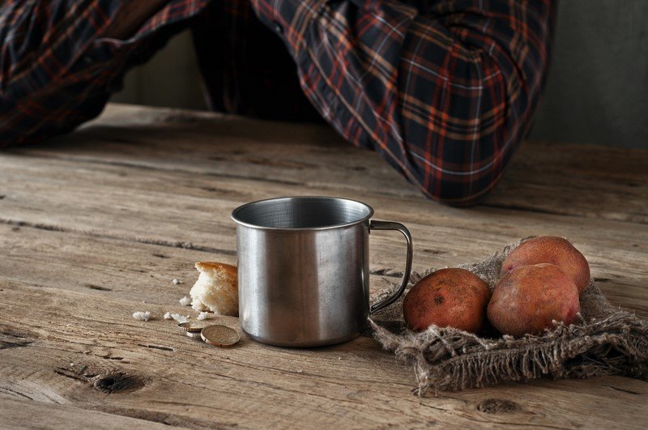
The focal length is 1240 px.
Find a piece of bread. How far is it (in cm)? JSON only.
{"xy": [215, 288], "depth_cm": 81.0}
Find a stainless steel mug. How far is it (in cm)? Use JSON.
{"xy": [308, 270], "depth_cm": 72.5}
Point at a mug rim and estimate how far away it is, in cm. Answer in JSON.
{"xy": [300, 228], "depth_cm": 72.0}
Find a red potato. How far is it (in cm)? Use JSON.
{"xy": [533, 300], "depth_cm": 71.0}
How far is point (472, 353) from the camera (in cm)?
70.4
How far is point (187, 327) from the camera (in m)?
0.79
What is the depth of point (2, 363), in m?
0.74
